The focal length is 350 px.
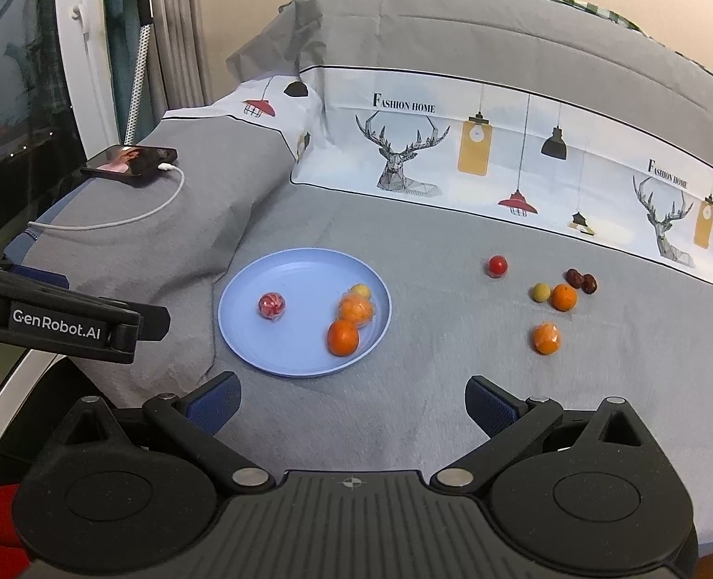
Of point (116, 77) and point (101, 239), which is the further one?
point (116, 77)

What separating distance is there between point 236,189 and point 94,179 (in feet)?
0.69

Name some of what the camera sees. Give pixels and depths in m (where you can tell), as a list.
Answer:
- light blue plate [245, 327]: 0.388 m
- red tomato [497, 266]: 0.462 m
- wrapped orange [546, 338]: 0.362 m
- wrapped red fruit [271, 305]: 0.387 m
- printed deer-pattern band [495, 170]
- yellow fruit [540, 292]: 0.430 m

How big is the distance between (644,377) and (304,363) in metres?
0.44

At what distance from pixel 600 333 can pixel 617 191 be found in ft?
1.29

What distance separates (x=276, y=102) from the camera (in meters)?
0.60

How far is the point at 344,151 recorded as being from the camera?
2.330 feet

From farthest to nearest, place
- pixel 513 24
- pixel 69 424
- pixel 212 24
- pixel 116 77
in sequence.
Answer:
pixel 212 24 → pixel 116 77 → pixel 513 24 → pixel 69 424

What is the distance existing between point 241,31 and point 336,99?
0.52 metres

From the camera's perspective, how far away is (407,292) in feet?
1.48

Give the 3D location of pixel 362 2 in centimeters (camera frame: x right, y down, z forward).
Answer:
(1.3, -60.6, 54.5)

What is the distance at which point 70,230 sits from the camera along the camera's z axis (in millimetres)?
260

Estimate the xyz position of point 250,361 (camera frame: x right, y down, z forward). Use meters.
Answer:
(-0.109, 0.074, 0.341)

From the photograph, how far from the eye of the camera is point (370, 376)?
0.35 metres

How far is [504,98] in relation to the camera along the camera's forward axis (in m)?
0.57

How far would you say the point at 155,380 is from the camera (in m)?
0.28

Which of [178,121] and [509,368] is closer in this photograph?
[509,368]

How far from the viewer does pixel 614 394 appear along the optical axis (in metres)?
0.32
